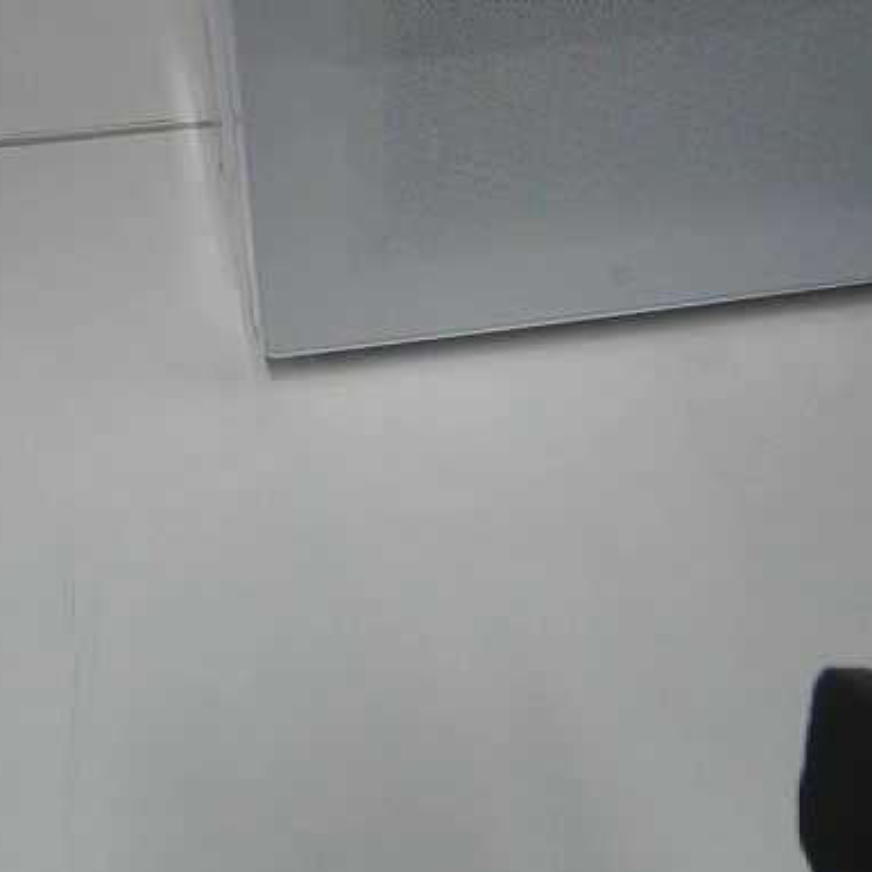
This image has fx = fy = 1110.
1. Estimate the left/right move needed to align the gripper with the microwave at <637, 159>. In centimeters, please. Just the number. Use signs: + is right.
12.5
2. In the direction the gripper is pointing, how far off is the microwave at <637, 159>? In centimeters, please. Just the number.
40.1
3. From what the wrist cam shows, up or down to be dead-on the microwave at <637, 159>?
up
